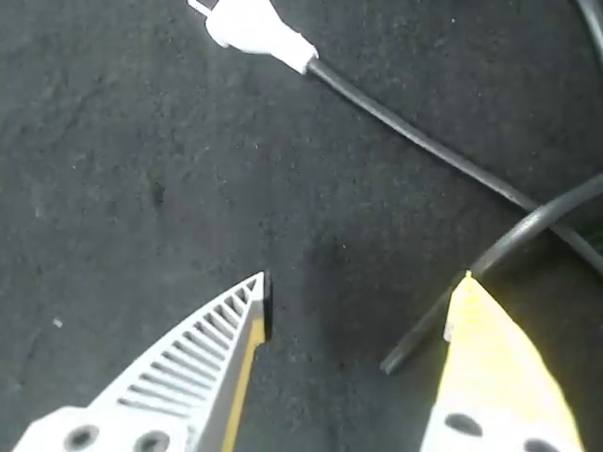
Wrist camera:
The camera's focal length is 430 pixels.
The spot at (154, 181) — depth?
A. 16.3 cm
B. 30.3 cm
A. 16.3 cm
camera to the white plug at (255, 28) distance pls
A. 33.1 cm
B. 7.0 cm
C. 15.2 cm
C. 15.2 cm
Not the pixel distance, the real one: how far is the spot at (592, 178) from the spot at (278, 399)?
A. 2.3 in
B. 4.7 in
B. 4.7 in
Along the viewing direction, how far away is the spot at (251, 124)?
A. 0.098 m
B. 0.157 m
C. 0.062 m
B. 0.157 m
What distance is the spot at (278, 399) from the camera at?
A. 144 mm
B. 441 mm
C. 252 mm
A. 144 mm
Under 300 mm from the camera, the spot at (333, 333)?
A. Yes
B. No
A. Yes
